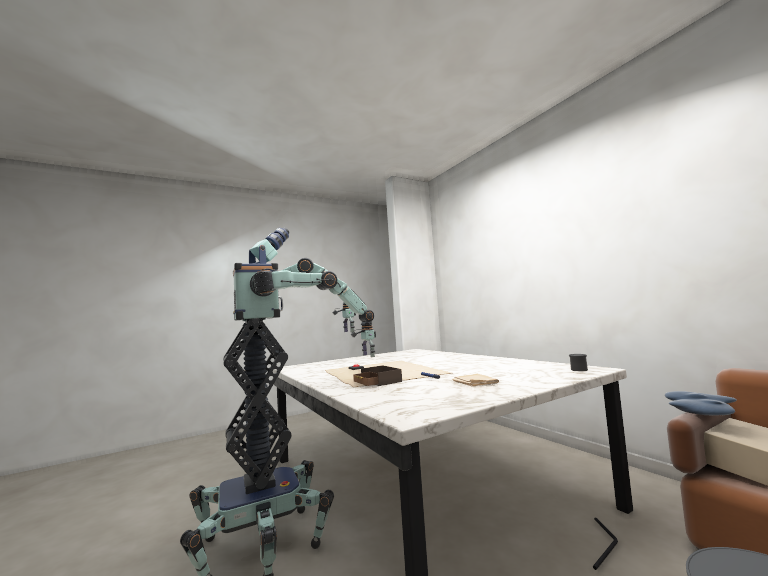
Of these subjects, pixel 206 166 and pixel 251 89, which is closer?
pixel 251 89

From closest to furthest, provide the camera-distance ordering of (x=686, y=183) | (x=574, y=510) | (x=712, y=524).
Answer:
(x=712, y=524) → (x=574, y=510) → (x=686, y=183)

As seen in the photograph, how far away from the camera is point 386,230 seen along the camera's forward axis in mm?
4912

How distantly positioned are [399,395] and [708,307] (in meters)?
1.867

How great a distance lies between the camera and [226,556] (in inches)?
64.73

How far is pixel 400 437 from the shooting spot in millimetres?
1104

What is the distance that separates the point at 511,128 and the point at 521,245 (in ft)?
3.453

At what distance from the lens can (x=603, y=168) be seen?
241.4cm

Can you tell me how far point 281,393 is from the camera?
271.7cm

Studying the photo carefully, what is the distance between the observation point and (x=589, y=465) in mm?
2316

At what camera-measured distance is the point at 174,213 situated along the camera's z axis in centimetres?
358.9

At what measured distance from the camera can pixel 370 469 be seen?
2470 mm

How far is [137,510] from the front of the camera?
2.116 metres

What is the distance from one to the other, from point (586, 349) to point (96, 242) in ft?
14.494

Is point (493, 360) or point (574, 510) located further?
point (493, 360)

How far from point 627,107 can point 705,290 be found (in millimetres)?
1289

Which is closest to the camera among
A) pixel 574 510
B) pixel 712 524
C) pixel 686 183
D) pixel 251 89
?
pixel 712 524

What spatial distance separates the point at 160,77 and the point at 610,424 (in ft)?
11.032

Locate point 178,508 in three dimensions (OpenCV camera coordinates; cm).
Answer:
(-128.0, 137.3, 210.8)

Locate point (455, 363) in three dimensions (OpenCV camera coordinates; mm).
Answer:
(507, 536, 2402)

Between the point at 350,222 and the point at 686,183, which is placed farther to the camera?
the point at 350,222

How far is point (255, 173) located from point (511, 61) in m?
2.621

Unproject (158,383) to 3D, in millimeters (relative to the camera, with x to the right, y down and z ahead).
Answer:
(-2247, 952, 3374)
